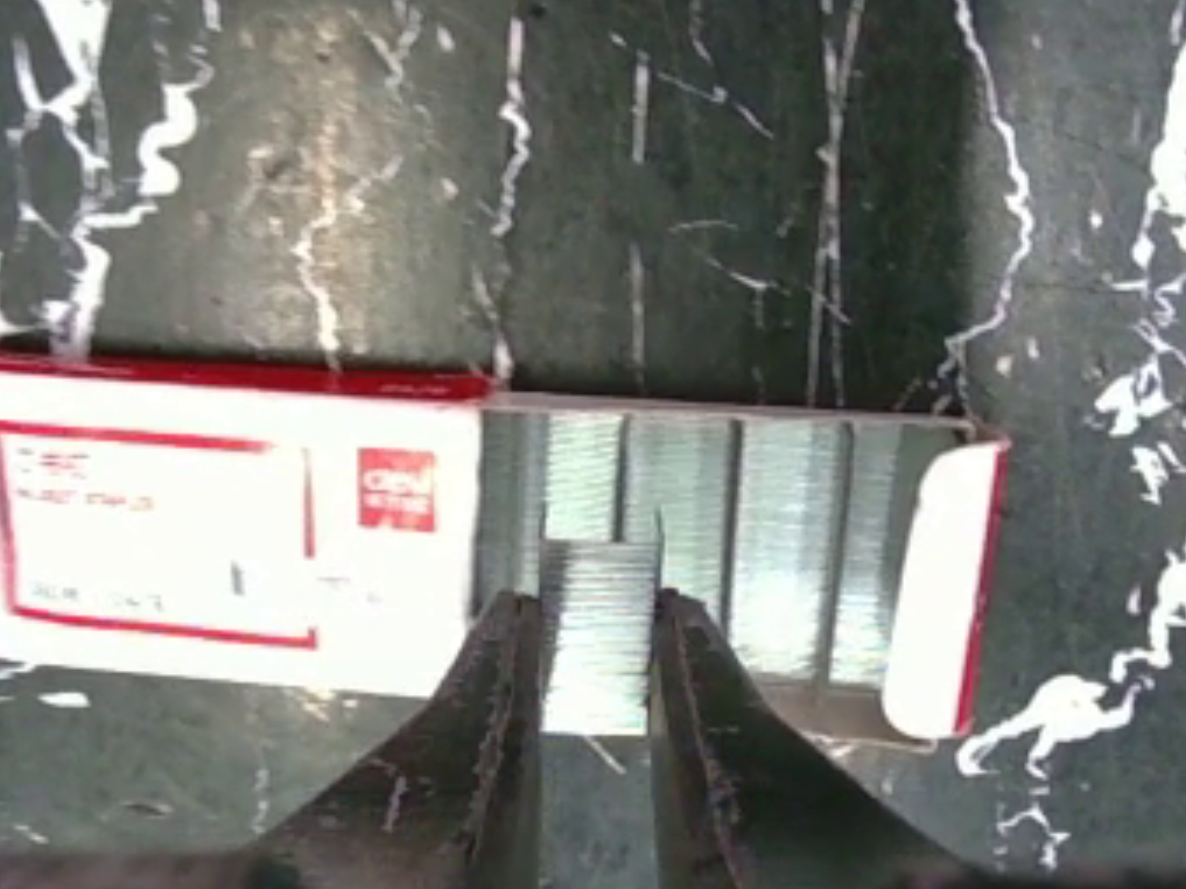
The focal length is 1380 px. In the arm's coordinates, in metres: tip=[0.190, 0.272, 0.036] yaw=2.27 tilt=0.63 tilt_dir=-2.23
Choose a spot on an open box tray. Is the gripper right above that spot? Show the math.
Open box tray: pixel (802, 547)
Where the gripper would land: (616, 619)
Gap right in the picture ≈ 0.021 m
Gap up in the picture ≈ 0.005 m
Picture right, in the arm's axes = (cos(yaw), sin(yaw)) = (cos(2.27), sin(2.27)) = (-0.644, 0.765)
Picture up, in the arm's axes = (-sin(yaw), cos(yaw)) = (-0.765, -0.644)
Move = gap right · picture right + gap up · picture up = 0.021 · (-0.644, 0.765) + 0.005 · (-0.765, -0.644) = (-0.017, 0.013) m
Goal = tip + move = (0.190, 0.272) + (-0.017, 0.013) = (0.173, 0.285) m
Length of the move = √((-0.017)² + 0.013²) = 0.021 m
Lined up (within 0.02 m)? 0.021 ≥ 0.02, so no
